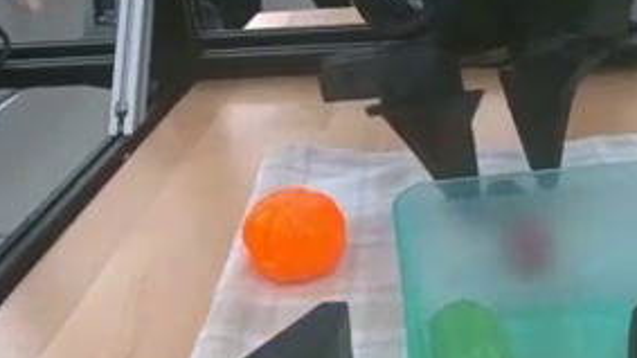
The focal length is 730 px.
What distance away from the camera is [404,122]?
14.66 inches

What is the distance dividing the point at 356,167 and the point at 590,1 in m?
0.196

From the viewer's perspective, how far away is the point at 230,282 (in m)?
0.376

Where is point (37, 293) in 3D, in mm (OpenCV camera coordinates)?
(-150, 63, 417)

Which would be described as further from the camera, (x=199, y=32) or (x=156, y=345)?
(x=199, y=32)

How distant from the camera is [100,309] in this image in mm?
394

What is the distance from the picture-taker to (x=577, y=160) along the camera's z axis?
1.478ft

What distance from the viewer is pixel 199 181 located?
504 millimetres

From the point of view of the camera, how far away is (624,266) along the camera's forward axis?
32.2 centimetres

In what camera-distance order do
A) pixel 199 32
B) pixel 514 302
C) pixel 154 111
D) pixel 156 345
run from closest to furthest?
pixel 514 302, pixel 156 345, pixel 154 111, pixel 199 32

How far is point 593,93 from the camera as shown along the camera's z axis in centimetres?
53.6

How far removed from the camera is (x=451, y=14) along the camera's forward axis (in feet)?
1.173

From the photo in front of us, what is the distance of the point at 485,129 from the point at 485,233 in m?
0.202

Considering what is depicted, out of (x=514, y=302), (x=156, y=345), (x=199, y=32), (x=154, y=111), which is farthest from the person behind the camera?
(x=199, y=32)

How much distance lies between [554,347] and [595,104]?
269 millimetres

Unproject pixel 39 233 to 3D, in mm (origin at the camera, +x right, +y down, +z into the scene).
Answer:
(-164, 33, 463)

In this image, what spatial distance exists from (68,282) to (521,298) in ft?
0.812

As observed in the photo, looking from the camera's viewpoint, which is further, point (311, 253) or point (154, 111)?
point (154, 111)

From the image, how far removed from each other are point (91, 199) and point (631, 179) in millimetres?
348

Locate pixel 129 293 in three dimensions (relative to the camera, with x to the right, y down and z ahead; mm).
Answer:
(-98, 62, 402)

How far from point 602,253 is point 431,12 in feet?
0.473

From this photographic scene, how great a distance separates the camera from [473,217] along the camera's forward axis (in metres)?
0.318
